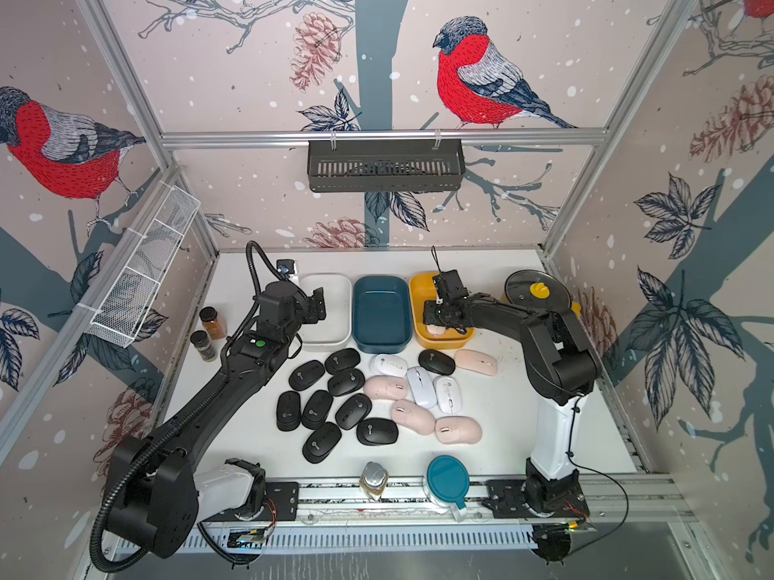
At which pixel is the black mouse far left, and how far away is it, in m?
(289, 403), 0.864 m
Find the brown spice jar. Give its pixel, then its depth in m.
(215, 326), 0.967 m
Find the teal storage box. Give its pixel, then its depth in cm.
(381, 306), 107.6 cm
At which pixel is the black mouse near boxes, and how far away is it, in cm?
(431, 360), 92.8 cm
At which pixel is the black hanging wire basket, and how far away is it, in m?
(371, 166), 1.066 m
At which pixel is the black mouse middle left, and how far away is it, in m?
(318, 403), 0.870 m
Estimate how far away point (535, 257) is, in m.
1.217
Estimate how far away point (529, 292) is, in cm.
94.2
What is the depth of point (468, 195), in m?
1.122
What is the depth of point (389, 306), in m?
1.075
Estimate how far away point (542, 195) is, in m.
1.109
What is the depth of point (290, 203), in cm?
114.8
